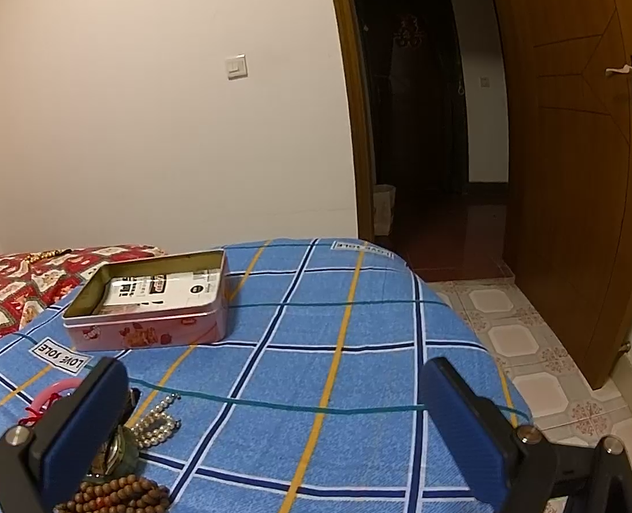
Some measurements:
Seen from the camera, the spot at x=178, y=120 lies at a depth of 1.4 meters.
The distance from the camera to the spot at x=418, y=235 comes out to 2.3 meters.
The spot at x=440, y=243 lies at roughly 2.2 meters from the camera.
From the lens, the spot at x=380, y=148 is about 2.9 meters away.
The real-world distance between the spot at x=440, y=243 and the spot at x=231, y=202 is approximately 1.4 meters.
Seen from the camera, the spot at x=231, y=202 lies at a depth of 1.5 meters.
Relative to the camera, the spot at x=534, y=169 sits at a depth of 1.3 meters.
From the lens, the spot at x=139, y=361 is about 0.3 meters away.
